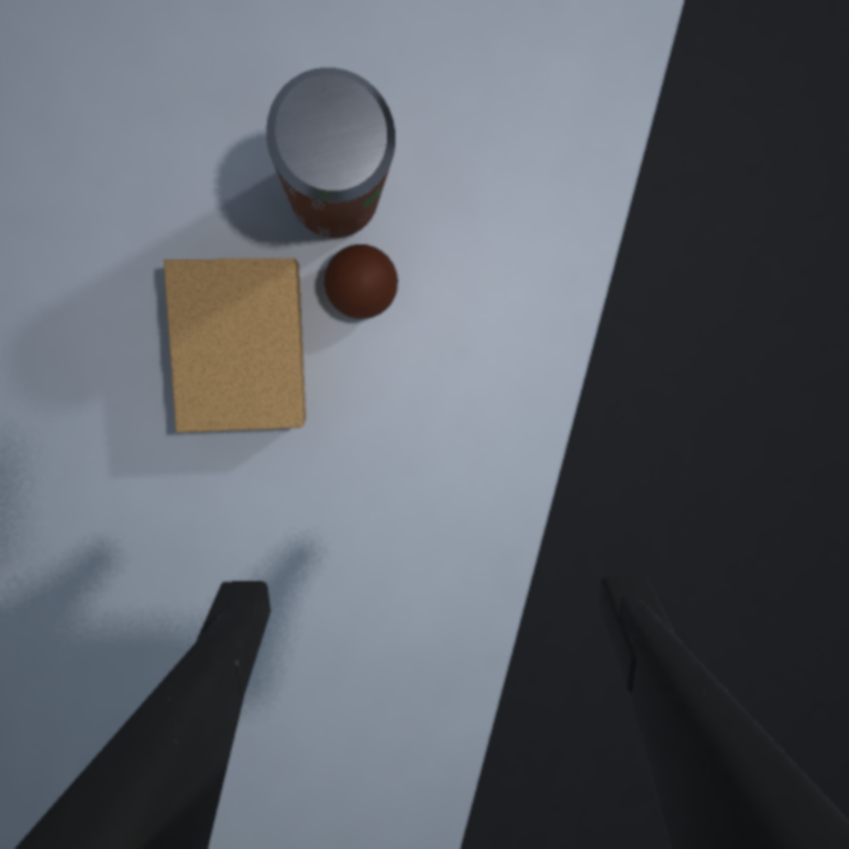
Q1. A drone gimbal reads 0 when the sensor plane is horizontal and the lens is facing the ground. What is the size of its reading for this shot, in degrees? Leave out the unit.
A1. 11

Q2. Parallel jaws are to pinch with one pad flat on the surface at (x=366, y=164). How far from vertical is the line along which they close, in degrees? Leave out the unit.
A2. 1

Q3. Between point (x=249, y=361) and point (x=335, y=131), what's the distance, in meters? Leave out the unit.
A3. 0.143

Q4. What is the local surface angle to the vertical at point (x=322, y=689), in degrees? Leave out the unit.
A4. 90

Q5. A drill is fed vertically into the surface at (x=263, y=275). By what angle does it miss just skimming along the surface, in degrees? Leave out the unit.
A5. 90

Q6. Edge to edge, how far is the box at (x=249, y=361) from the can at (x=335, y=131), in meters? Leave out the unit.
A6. 0.020

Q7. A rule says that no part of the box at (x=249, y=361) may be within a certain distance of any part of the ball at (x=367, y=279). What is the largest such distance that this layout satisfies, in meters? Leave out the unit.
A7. 0.015

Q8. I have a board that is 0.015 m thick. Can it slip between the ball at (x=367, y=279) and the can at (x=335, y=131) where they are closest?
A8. No

